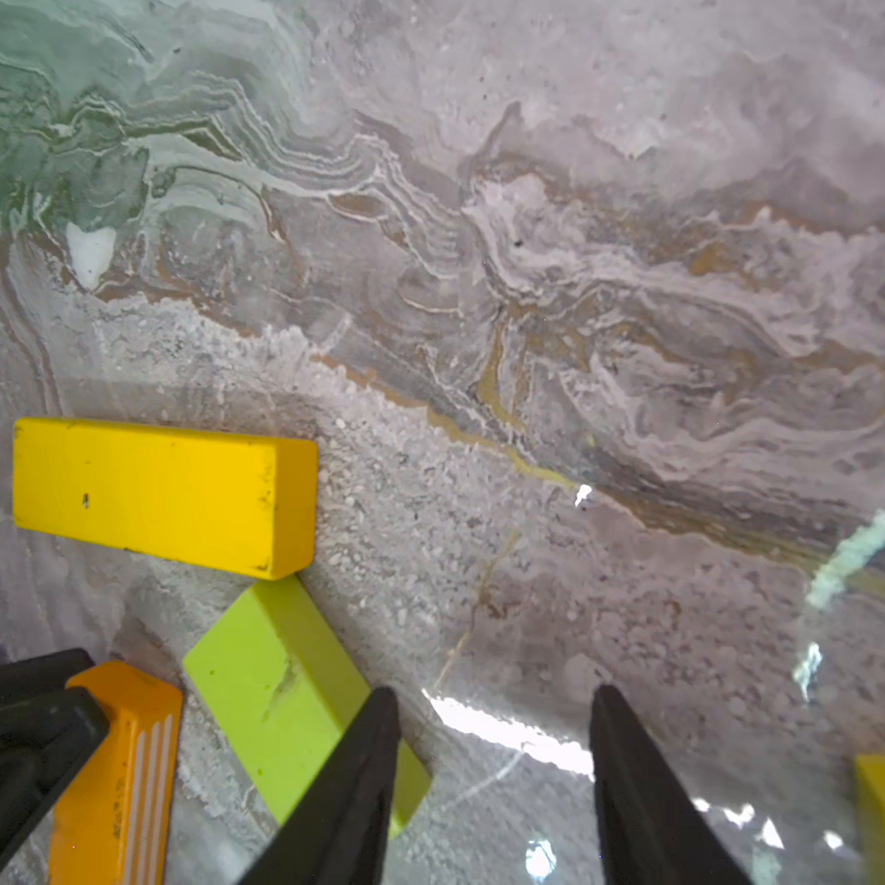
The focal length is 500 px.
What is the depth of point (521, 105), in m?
0.11
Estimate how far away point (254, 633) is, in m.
0.12
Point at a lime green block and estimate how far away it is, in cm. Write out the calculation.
Pixel: (284, 689)
Edge pixels: (224, 732), (345, 652)
Size in the image = √((345 - 224)² + (732 - 652)²) = 145 px
Real size ≈ 3.3 cm
Distance = focal length · real size / size in the image = 500 · 3.3 / 145 = 11.4 cm
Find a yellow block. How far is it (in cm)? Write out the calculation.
Pixel: (190, 495)
Edge pixels: (158, 556), (170, 428)
Size in the image = √((170 - 158)² + (556 - 428)²) = 129 px
Real size ≈ 3.0 cm
Distance = focal length · real size / size in the image = 500 · 3.0 / 129 = 11.6 cm
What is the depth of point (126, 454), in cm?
12.6
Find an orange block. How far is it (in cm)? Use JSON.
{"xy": [112, 809], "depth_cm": 13.5}
